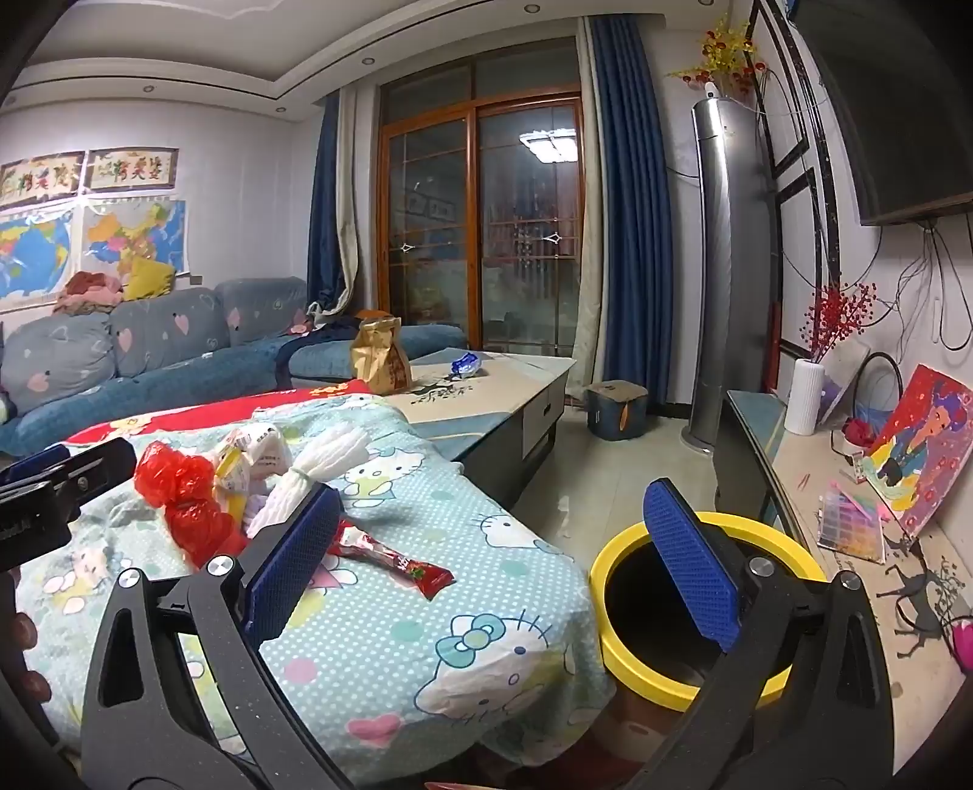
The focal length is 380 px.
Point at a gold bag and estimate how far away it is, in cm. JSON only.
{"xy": [380, 360], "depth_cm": 116.4}
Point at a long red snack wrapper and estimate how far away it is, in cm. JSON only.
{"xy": [356, 544], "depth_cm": 26.4}
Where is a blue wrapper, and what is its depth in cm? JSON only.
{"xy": [467, 366], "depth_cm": 141.5}
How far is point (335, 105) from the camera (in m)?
2.372
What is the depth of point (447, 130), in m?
2.352
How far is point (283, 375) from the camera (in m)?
2.067
